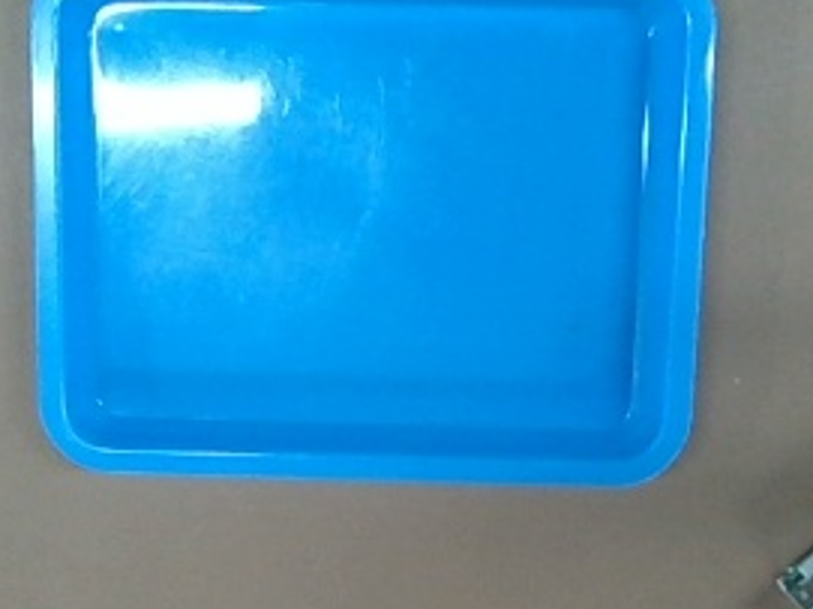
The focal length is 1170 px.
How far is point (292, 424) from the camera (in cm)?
62.0
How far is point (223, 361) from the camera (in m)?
0.620
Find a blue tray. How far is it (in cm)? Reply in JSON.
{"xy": [373, 196], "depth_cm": 60.5}
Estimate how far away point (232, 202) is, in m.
0.607
